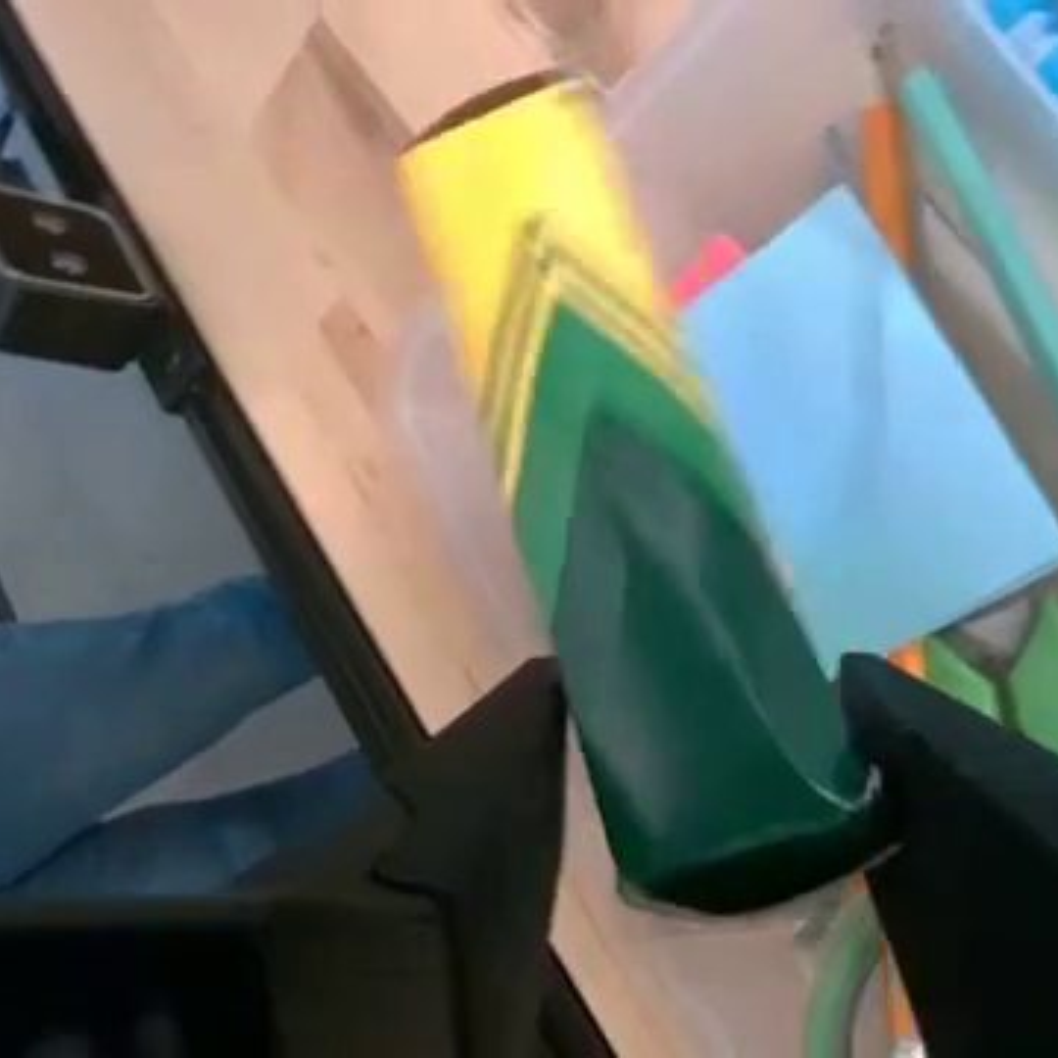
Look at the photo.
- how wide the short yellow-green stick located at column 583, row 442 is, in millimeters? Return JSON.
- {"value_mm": 22}
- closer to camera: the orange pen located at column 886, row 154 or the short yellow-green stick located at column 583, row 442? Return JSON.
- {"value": "short yellow-green stick"}
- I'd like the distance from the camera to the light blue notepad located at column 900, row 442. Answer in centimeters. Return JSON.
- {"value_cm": 15.8}
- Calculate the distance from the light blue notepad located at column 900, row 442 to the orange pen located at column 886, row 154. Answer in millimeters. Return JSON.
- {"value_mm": 58}
